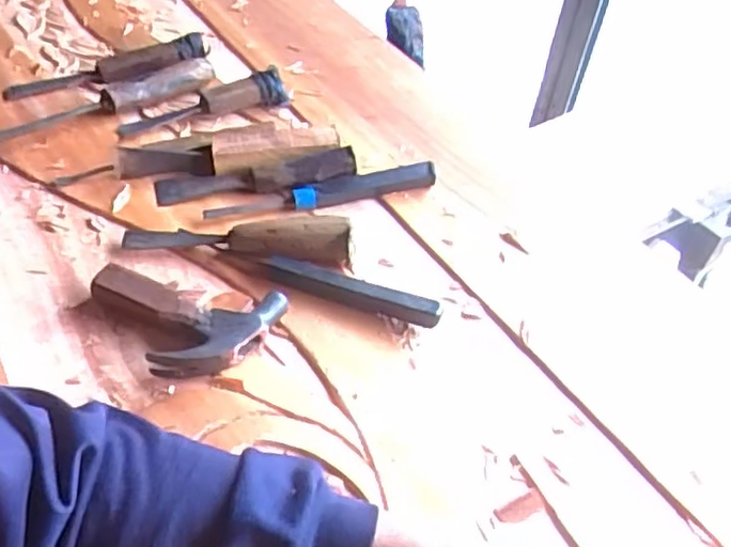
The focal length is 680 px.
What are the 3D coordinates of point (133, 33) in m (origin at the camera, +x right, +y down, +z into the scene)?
(-0.292, -0.302, 0.861)

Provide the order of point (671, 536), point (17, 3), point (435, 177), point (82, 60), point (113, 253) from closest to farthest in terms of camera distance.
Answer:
point (671, 536), point (113, 253), point (435, 177), point (82, 60), point (17, 3)

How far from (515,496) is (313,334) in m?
0.20

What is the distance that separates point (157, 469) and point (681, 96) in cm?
176.1

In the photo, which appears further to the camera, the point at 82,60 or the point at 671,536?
the point at 82,60

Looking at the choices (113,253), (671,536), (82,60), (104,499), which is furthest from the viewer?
(82,60)

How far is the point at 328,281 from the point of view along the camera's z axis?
581 millimetres

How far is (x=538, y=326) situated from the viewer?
2.028ft

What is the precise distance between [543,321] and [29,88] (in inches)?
23.72

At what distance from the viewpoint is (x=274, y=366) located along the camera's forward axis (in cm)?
54.1

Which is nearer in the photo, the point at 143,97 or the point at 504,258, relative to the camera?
the point at 504,258

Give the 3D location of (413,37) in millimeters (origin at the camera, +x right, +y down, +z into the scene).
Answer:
(154, -764, 2221)

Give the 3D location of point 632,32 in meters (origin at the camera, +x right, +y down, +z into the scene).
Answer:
(0.649, -0.586, 1.667)

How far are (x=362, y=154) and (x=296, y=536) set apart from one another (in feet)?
1.59

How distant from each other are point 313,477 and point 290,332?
0.22 m

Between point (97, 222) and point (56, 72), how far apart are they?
0.27 m

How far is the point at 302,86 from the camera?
2.660 ft

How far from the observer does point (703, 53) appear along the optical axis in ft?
5.71

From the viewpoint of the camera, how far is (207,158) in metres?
0.67

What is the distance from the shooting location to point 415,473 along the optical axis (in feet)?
1.58

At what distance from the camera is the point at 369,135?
74.5cm

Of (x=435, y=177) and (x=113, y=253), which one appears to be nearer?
(x=113, y=253)

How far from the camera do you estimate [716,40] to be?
1748 mm
